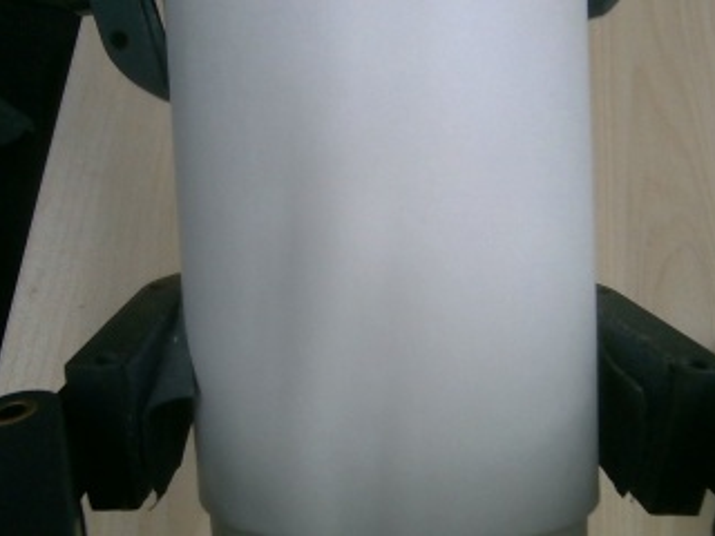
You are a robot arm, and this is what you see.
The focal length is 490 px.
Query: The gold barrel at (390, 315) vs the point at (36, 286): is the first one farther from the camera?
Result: Not in the image.
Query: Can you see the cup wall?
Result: Yes.
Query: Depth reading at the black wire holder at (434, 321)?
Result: Not in this picture.
